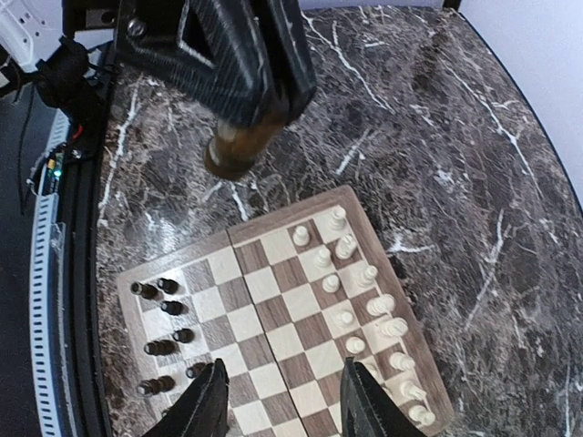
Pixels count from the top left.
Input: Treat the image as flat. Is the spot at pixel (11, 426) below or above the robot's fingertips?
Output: below
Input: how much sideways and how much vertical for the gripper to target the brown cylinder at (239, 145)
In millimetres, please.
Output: left 11 / up 71
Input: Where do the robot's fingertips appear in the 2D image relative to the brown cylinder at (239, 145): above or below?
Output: below
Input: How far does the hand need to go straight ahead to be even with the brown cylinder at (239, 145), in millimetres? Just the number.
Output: 15
